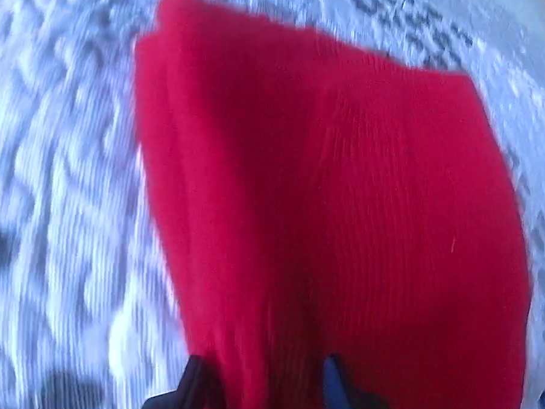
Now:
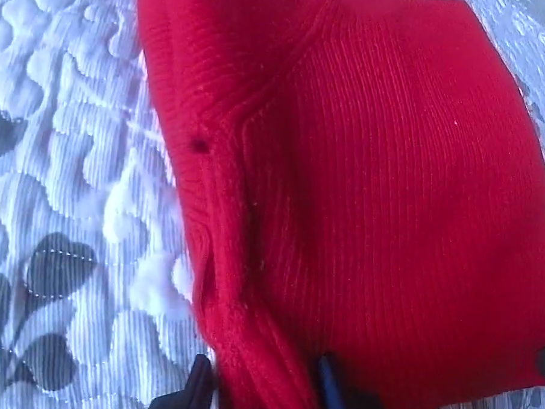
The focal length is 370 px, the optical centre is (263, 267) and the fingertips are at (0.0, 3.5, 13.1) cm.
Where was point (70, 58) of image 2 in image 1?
[62, 156]
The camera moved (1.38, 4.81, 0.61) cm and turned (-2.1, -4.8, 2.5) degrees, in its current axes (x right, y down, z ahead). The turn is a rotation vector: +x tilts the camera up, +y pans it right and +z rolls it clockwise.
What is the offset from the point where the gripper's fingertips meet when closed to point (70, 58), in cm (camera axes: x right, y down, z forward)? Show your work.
In image 1: (62, 156)
Lens distortion: too large to triangulate
Depth ≈ 13.4 cm
Right of the camera ≈ -8.9 cm
Down from the camera ≈ -9.7 cm
From the fingertips = (right, down, depth) − fingertips = (-8.9, -9.7, 13.4) − (0.0, 3.5, 13.1) = (-8.9, -13.2, 0.3) cm
Is that point where the fingertips would close? no
